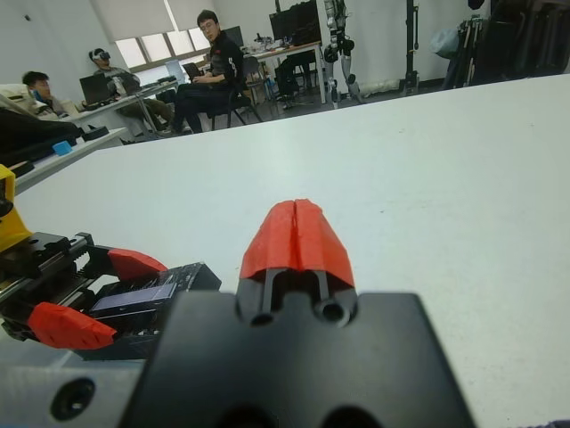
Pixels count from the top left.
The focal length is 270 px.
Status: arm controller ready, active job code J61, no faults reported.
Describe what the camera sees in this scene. A gripper with red-covered fingertips points out over a broad white surface, and a second gripper with red tips is at the left next to a dark box-like object. In the background, people are sitting at desks with computers in what looks like a lab or office. A robot-like figure and other equipment stand further back.
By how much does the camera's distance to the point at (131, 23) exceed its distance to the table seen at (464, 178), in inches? 116.8 in
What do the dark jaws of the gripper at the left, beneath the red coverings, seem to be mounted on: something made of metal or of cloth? Metal, by the look of it
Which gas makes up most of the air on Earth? Nitrogen
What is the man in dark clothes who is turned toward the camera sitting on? A chair
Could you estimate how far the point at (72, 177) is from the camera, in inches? 24.2 in
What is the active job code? J61
